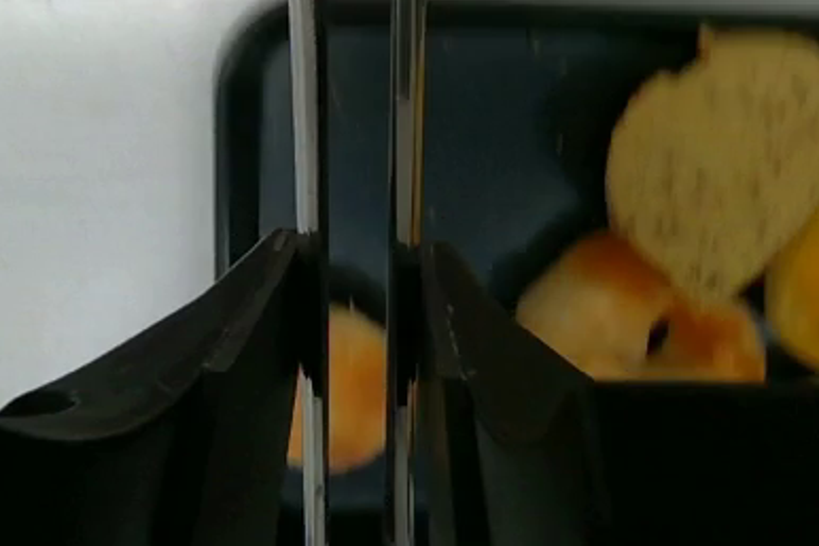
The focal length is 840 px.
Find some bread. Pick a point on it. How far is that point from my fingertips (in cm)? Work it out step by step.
Where the fingertips would meet: pixel (356, 252), depth ≈ 14.9 cm
Bread: pixel (726, 149), depth ≈ 30.9 cm
Ahead = object depth − fingertip depth = 30.9 − 14.9 = 16.0 cm
Right of the fingertips ≈ 13.1 cm
Down from the fingertips ≈ -2.0 cm
Distance = √(ahead² + right² + down²) = √(16.0² + 13.1² + (-2.0)²) = 20.8 cm
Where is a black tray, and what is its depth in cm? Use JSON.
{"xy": [529, 81], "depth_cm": 32.8}
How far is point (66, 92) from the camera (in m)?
0.314
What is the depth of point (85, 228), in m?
0.327
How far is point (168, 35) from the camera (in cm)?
31.2
